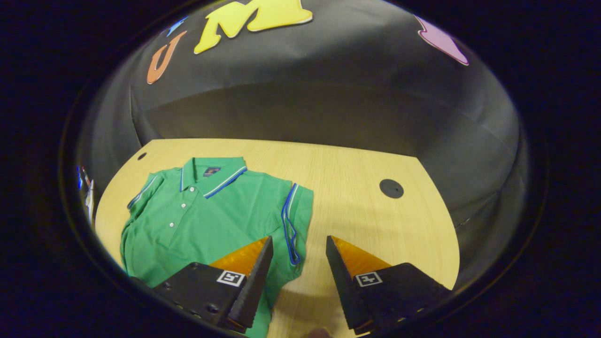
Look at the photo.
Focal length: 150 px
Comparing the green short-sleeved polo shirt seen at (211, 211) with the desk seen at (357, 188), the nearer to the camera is the green short-sleeved polo shirt.
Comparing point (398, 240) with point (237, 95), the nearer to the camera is point (398, 240).
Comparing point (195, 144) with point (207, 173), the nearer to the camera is point (207, 173).
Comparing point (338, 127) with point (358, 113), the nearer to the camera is point (358, 113).
